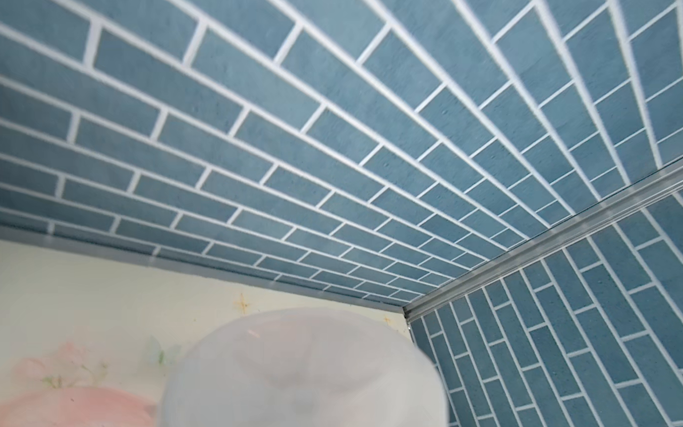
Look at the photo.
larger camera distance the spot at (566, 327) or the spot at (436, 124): the spot at (566, 327)
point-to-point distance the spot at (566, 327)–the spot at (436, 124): 0.505 m
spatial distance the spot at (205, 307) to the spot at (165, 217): 0.133 m
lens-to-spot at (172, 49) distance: 0.269 m
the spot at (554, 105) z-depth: 0.442 m
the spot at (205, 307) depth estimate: 0.449 m
